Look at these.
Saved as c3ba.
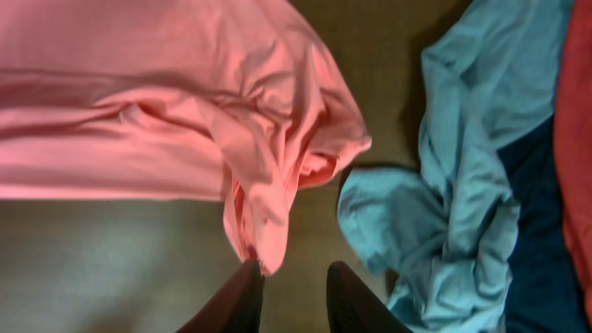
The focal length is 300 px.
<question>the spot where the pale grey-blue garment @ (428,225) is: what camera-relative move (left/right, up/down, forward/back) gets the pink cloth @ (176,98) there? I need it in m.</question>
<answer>0.286 metres to the right, 0.144 metres down and 0.036 metres back</answer>
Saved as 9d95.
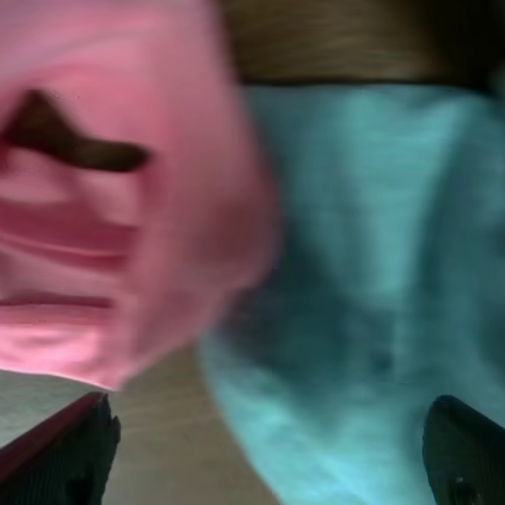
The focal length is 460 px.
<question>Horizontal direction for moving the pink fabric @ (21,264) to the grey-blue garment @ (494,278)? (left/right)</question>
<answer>Right</answer>
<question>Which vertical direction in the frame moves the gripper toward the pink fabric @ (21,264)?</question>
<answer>Up</answer>
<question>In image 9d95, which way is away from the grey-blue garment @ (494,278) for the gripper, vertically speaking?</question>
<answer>Down</answer>
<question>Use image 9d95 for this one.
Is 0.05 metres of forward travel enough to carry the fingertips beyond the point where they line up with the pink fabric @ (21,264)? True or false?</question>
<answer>True</answer>
